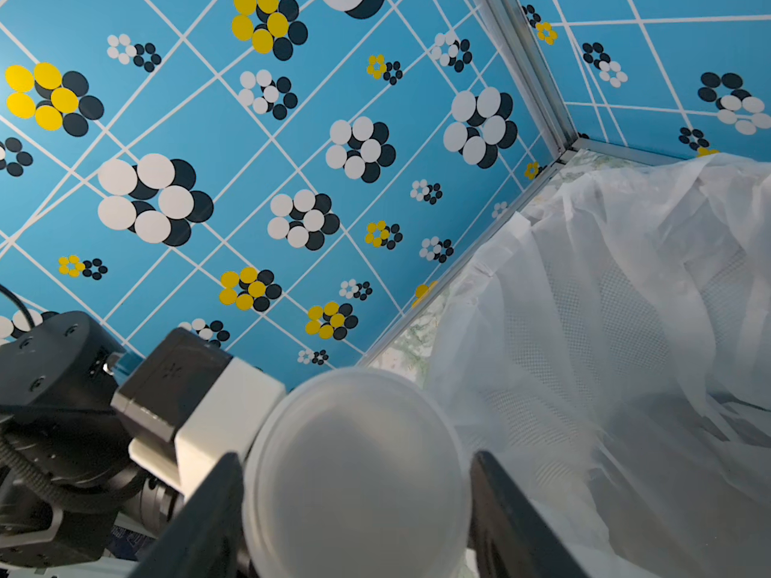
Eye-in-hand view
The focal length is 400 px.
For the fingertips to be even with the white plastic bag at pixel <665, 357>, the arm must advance 20.6 cm.
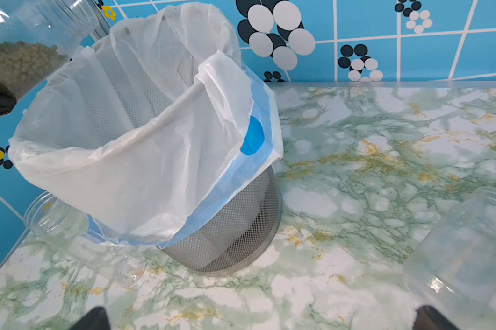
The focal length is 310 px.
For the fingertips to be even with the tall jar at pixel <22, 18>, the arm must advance 18.4 cm.
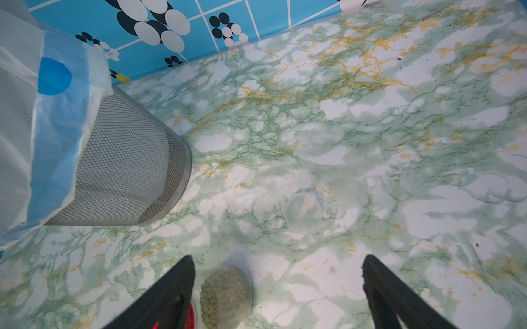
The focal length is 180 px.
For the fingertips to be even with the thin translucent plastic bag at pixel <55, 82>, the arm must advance 8.7 cm.
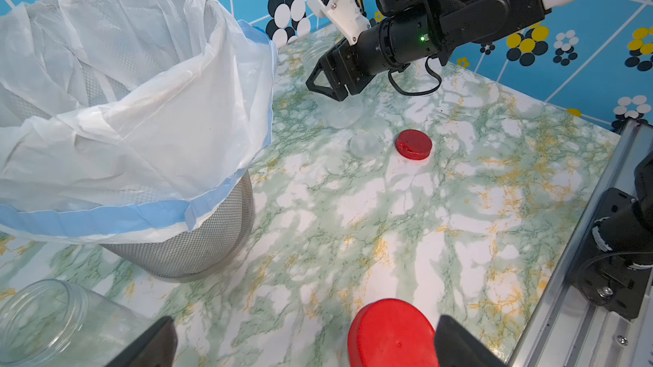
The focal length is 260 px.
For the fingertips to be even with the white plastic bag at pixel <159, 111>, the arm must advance 10.9 cm.
